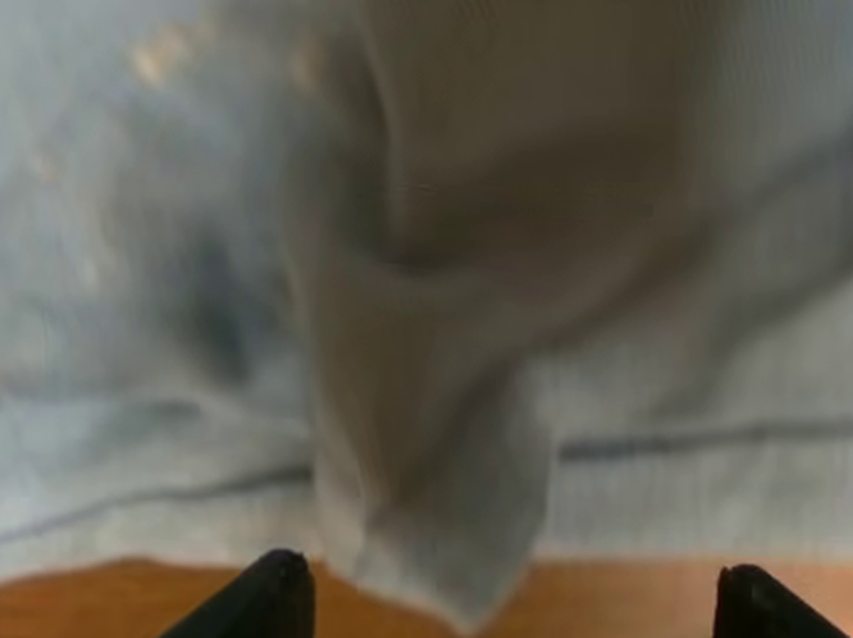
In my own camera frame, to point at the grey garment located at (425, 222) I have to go up.
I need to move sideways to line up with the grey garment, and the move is 1.2 cm left.
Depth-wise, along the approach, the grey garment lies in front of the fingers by 3.1 cm.
